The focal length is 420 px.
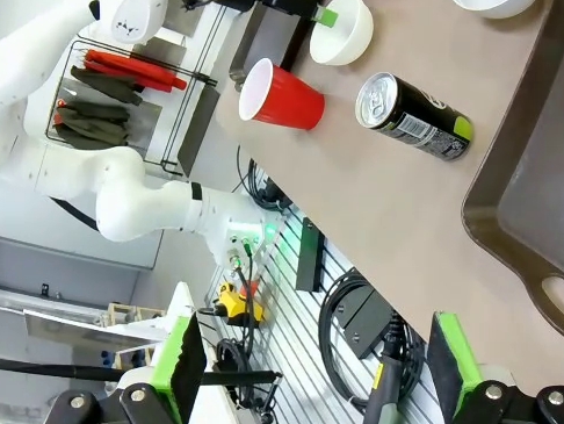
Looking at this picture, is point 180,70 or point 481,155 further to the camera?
point 180,70

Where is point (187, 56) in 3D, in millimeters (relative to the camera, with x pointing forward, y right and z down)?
(3320, -807, -1297)

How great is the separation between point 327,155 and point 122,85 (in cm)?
317.2

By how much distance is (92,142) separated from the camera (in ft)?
11.38

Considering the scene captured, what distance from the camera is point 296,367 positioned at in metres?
0.80

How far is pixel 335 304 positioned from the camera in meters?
0.72

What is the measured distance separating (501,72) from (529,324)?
240 mm

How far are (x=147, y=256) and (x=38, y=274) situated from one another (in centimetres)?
119.2

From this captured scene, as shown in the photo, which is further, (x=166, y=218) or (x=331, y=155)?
(x=166, y=218)

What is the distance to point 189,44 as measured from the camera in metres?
3.27

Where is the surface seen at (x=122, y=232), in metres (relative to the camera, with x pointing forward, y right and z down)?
(0.838, -0.333, 0.044)

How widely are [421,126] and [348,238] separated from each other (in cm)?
20.6

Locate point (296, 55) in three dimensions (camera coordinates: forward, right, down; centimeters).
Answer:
(72.4, 2.4, -28.2)

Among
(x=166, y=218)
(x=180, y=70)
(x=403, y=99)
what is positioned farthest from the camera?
(x=180, y=70)

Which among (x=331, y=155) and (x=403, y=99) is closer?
(x=403, y=99)

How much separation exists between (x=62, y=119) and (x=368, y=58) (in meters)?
3.47

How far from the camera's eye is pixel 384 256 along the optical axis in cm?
46.0

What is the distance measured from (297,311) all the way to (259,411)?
0.798 ft

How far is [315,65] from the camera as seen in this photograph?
0.68 metres

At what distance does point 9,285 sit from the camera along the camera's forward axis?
146.27 inches

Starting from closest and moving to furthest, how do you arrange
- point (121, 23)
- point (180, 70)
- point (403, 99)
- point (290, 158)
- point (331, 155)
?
point (403, 99) → point (121, 23) → point (331, 155) → point (290, 158) → point (180, 70)

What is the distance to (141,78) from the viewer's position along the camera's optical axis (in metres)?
3.26

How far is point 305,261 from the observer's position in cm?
81.9
